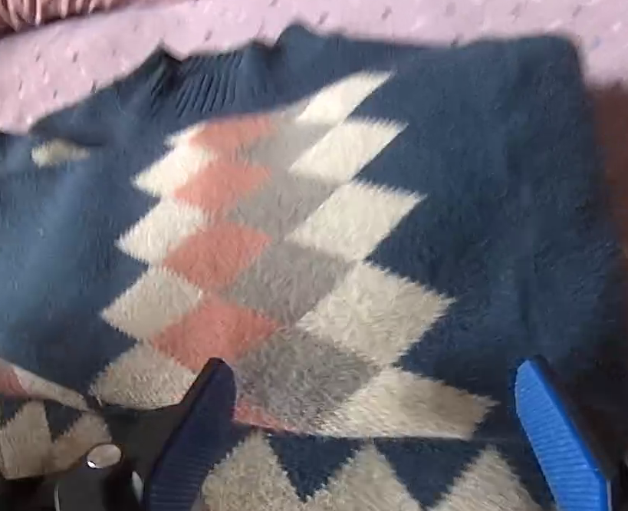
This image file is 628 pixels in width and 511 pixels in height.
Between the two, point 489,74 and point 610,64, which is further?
point 610,64

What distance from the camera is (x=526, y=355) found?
0.143m

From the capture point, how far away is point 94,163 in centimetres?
27.9

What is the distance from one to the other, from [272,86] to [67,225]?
156 millimetres

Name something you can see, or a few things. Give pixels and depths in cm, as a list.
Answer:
- navy sweater (448, 190): 18.1 cm

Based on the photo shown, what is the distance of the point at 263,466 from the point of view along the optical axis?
16.9 cm

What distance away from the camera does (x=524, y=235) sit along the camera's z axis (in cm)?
16.5

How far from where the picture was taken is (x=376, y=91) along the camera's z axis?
224 mm

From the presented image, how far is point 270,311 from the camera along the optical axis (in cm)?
18.2

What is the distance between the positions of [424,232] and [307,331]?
0.057 meters

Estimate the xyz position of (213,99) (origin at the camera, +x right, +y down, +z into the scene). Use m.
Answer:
(-0.071, -0.107, 0.310)

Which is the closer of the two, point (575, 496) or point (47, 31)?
point (575, 496)

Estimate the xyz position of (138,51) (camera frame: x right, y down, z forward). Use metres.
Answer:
(-0.176, -0.194, 0.408)

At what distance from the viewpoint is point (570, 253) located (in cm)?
15.7

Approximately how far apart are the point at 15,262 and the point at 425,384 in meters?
0.245

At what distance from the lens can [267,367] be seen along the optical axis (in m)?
0.169

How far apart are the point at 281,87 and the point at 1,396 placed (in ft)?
0.842

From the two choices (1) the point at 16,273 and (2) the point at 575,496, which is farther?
(1) the point at 16,273
